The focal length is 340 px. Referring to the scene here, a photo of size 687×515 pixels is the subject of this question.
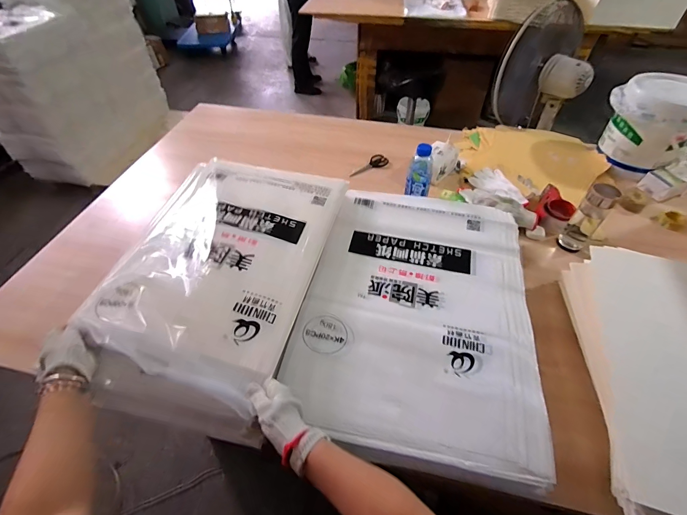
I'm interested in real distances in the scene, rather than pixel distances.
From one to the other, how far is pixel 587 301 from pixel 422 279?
36.5cm

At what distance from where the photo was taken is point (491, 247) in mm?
787

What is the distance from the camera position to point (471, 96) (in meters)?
2.476

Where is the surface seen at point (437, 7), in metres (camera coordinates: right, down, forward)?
(0.601, -1.599, 2.151)

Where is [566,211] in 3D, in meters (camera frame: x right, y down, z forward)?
(0.629, -0.130, 0.949)

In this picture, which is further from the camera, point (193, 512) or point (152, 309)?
point (193, 512)

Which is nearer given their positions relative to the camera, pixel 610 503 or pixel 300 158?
pixel 610 503

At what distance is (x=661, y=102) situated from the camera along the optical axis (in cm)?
93.6

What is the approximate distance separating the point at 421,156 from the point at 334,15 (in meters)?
1.801

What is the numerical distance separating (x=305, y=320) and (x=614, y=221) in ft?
3.353

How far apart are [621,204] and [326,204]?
913mm

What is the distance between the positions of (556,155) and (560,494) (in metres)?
1.047

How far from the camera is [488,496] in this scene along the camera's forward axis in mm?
947

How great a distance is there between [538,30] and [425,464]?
55.79 inches

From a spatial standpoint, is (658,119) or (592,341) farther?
(658,119)

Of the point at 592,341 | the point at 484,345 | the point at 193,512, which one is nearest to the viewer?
the point at 484,345

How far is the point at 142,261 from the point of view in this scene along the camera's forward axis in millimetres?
671

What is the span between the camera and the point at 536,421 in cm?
55.0

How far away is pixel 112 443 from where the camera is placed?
120.5 cm

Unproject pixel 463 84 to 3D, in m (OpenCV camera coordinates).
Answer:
(0.871, -1.258, 2.440)

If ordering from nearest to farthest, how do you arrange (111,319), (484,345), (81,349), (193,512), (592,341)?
(81,349) → (111,319) → (484,345) → (592,341) → (193,512)

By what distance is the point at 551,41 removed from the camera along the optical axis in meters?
1.172

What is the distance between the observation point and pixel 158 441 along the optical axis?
1.230 meters
